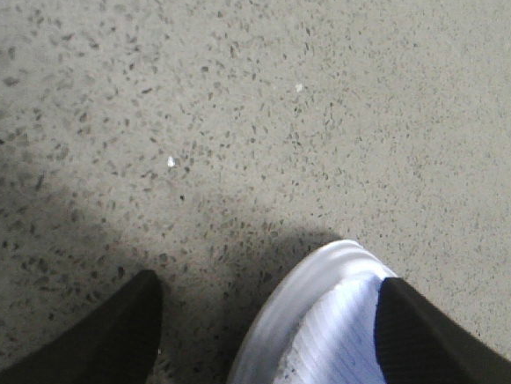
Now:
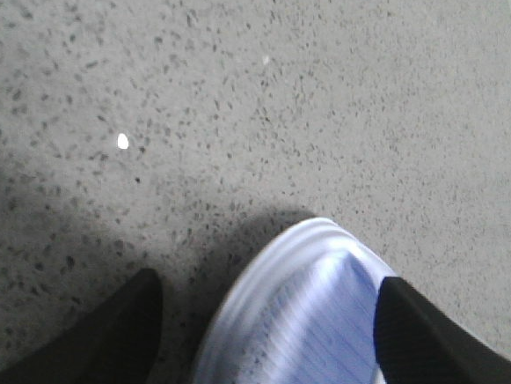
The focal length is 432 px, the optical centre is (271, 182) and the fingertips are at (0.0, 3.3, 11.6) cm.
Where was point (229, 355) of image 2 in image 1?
[263, 368]
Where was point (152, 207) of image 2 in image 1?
[193, 223]
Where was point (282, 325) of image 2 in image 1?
[311, 343]
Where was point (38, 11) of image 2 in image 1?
[103, 42]
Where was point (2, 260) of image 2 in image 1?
[63, 267]
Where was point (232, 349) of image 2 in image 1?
[267, 362]
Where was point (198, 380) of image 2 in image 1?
out of view
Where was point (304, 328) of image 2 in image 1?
[330, 347]
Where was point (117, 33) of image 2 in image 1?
[169, 62]
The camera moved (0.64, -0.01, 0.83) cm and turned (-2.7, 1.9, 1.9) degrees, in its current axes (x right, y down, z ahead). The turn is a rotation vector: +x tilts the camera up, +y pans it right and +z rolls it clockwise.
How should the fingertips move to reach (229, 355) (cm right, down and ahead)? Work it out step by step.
In image 1: (263, 368)
Lens distortion: small
With the camera's turn undone = (263, 368) rotated by (2.7, -1.9, -1.9) degrees = (255, 345)
Disparity in x = 255 − 229 = 26 px
Pixels from centre = 255 − 271 = -16 px
Depth = (focal length × move right − pixels from centre × move ahead) / disparity = (432 × 0.64 − (-16) × 0.83) / 26 = (276.48 − (-13.28)) / 26 = 289.76 / 26 = 11.1 cm
Right of the camera = (x − centre x) × depth / focal length = (229 − 271) × 11.1 / 432 = -1.1 cm
Down from the camera = (y − centre y) × depth / focal length = (355 − 182) × 11.1 / 432 = 4.4 cm
Offset = (right, down, depth) − fingertips = (-1.1, 4.4, 11.1) − (0.0, 3.3, 11.6) = (-1.1, 1.1, -0.5) cm
Between the fingers? yes
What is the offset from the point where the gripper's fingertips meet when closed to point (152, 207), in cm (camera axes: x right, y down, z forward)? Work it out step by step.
In image 1: (193, 223)
Lens distortion: small
With the camera's turn undone = (193, 223) rotated by (2.7, -1.9, -1.9) degrees = (179, 206)
Disparity in x = 179 − 152 = 27 px
Pixels from centre = 179 − 271 = -92 px
Depth = (focal length × move right − pixels from centre × move ahead) / disparity = (432 × 0.64 − (-92) × 0.83) / 27 = (276.48 − (-76.36)) / 27 = 352.84 / 27 = 13.1 cm
Right of the camera = (x − centre x) × depth / focal length = (152 − 271) × 13.1 / 432 = -3.6 cm
Down from the camera = (y − centre y) × depth / focal length = (207 − 182) × 13.1 / 432 = 0.8 cm
Offset = (right, down, depth) − fingertips = (-3.6, 0.8, 13.1) − (0.0, 3.3, 11.6) = (-3.6, -2.5, 1.5) cm
Between the fingers? no
